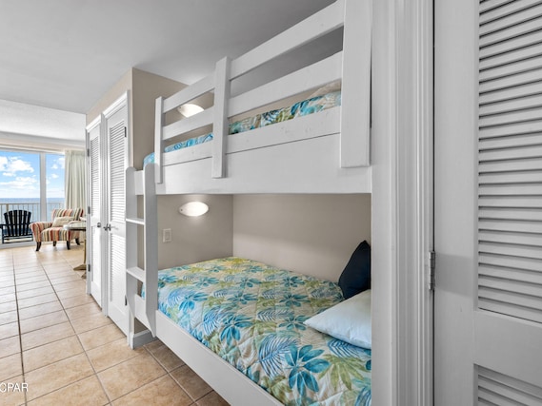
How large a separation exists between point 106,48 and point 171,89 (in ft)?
2.07

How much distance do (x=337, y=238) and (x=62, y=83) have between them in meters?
3.04

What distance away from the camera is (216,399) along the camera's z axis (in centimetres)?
173

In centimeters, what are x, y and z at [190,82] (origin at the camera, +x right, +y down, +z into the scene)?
(-79, -119, 268)

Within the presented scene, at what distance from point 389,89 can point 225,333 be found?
1300 millimetres

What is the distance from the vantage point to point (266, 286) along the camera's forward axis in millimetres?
2074

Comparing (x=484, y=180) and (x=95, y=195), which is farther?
(x=95, y=195)

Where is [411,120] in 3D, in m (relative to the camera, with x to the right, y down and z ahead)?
(0.39, -0.23, 0.78)

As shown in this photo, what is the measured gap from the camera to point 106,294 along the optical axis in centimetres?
287

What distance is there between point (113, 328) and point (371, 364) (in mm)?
2658

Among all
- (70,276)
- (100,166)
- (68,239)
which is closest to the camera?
(100,166)

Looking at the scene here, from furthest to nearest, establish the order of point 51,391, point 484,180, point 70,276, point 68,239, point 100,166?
point 68,239
point 70,276
point 100,166
point 51,391
point 484,180

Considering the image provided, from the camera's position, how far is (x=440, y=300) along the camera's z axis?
75cm

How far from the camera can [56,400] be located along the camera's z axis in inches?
65.8

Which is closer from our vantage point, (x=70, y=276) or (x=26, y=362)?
(x=26, y=362)

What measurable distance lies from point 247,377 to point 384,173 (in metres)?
1.07

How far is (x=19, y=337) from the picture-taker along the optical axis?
240 centimetres

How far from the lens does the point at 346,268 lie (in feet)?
6.05

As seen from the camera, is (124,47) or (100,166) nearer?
(124,47)

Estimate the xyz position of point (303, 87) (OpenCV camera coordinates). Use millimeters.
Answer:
(114, -416, 988)

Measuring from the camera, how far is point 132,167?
2.26 meters

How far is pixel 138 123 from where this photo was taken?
2.34 m

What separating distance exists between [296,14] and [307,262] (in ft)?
6.22
